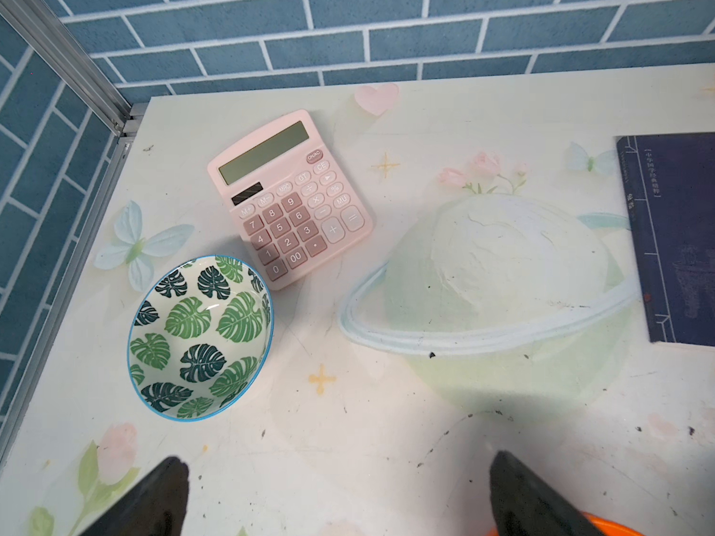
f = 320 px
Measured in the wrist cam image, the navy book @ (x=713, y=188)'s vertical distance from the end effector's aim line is three centimetres up.
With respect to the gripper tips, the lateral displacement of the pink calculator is four centimetres left.
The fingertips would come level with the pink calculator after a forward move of twenty-four centimetres.
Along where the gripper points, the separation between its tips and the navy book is twenty-one centimetres.
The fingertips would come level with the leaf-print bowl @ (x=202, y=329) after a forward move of eighteen centimetres.
